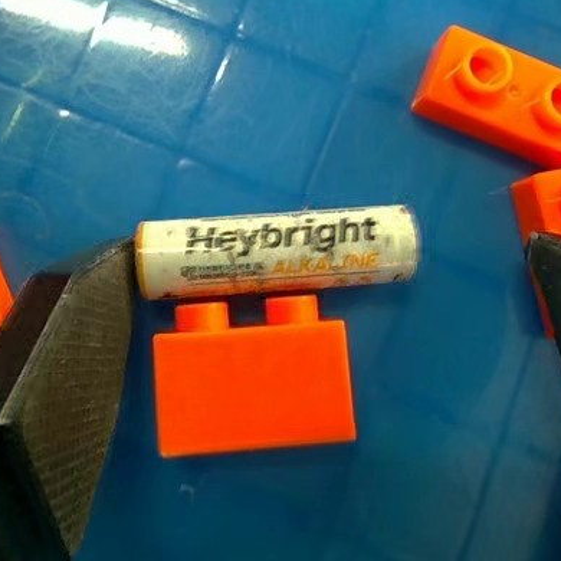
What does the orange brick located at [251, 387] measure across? 1.9 centimeters
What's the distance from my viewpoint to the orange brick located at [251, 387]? 9.0 centimeters
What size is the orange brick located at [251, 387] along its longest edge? 3.1 centimeters
